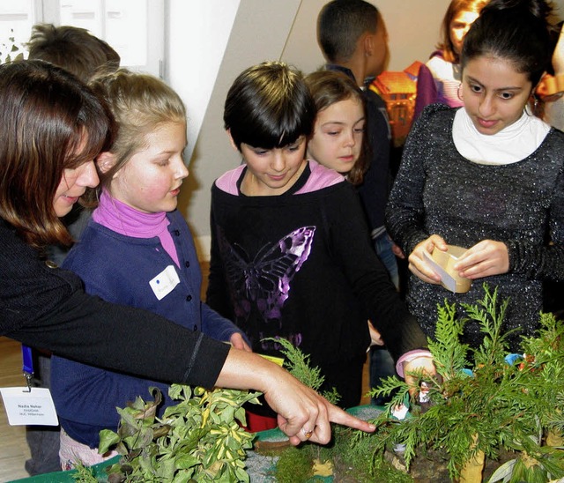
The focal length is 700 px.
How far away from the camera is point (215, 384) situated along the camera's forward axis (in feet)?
4.00

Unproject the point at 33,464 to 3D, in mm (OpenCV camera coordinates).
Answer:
(-717, 641, 2021)

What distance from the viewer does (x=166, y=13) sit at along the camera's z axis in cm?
439

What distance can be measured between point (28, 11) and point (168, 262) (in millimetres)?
3072

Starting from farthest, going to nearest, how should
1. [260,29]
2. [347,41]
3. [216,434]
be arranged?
[260,29], [347,41], [216,434]

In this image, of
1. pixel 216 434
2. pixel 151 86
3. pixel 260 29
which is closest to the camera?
pixel 216 434

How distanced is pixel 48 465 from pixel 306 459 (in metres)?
0.94

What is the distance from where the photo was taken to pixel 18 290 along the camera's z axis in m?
1.15

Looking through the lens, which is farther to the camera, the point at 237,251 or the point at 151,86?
the point at 237,251

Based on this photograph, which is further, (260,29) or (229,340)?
(260,29)

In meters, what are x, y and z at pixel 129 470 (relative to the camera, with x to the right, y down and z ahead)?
(-0.25, 0.37, 1.15)

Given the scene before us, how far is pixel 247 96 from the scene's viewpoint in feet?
6.10

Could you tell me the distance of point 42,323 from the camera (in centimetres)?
117

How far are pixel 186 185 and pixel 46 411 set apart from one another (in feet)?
10.0

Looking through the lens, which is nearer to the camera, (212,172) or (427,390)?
(427,390)

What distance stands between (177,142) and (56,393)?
0.60 metres

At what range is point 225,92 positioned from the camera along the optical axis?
13.6ft

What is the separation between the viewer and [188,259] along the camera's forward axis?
67.7 inches

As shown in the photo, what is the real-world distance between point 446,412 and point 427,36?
4035 millimetres

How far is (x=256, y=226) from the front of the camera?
1.89 m

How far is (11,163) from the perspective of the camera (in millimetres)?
1158

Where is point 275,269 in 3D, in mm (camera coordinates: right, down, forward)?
(-18, 74, 1862)

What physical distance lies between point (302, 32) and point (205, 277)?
165 cm
